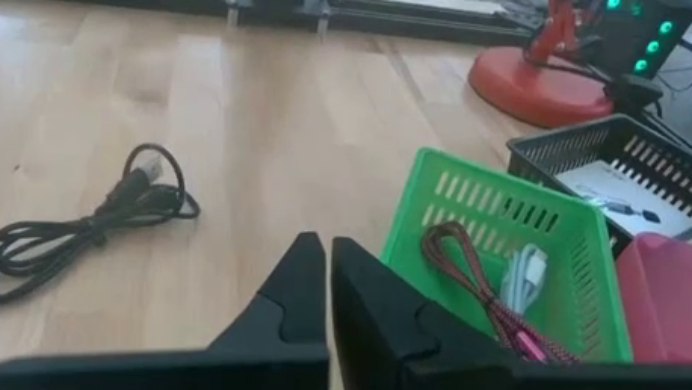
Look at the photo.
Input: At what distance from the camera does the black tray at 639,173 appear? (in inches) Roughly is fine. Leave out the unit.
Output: 17
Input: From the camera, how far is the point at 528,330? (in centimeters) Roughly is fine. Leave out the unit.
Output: 25
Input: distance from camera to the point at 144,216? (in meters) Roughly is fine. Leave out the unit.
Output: 0.28
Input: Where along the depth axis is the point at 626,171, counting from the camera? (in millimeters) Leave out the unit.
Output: 433
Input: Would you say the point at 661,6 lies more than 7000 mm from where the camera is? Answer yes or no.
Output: No.
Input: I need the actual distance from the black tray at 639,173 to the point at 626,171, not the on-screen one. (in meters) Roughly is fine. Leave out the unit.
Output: 0.01
